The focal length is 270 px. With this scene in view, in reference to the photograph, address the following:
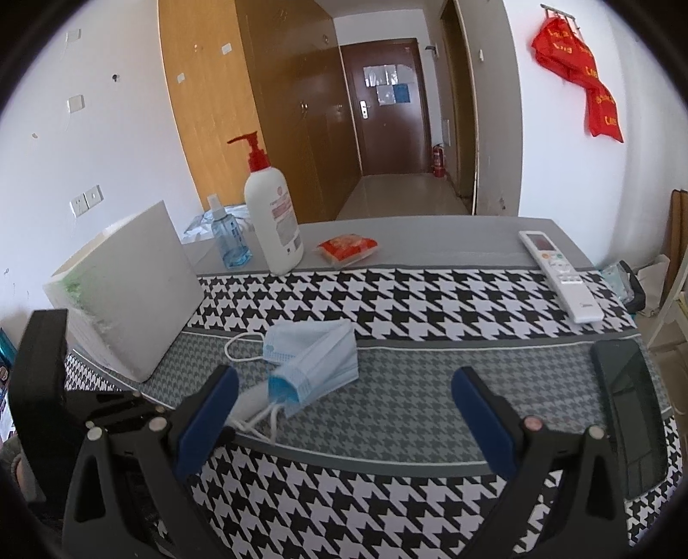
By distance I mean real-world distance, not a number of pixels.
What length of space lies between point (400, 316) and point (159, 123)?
170.0cm

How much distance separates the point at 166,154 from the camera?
3.724 ft

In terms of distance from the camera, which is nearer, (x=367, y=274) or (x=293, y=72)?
(x=367, y=274)

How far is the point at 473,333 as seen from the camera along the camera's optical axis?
0.227m

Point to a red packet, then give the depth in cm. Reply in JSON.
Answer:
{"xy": [348, 250], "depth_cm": 34.1}

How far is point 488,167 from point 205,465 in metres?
1.879

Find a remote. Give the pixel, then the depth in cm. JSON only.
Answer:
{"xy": [559, 275], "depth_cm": 23.3}

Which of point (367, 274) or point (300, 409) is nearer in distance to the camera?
point (300, 409)

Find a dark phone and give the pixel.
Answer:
[628,409]

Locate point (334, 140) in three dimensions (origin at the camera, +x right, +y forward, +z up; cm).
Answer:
(-9.8, 236.2, 154.5)

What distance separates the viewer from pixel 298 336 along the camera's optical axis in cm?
23.9

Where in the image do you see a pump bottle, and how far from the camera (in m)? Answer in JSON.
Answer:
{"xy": [273, 224], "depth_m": 0.322}

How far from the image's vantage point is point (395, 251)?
0.364 m

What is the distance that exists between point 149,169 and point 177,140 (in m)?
0.305

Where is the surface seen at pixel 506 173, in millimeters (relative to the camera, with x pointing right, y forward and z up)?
(864, 1104, 634)

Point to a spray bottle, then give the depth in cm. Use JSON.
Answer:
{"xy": [226, 237], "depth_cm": 38.5}

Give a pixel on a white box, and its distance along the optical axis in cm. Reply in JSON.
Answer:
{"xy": [129, 293], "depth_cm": 22.3}

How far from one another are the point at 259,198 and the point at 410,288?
21.2 centimetres

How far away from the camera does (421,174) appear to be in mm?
3305

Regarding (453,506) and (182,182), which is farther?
(182,182)

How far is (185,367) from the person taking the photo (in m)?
0.253

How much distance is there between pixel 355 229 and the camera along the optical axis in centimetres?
44.1

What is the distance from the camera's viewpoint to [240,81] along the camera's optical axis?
3.156 feet
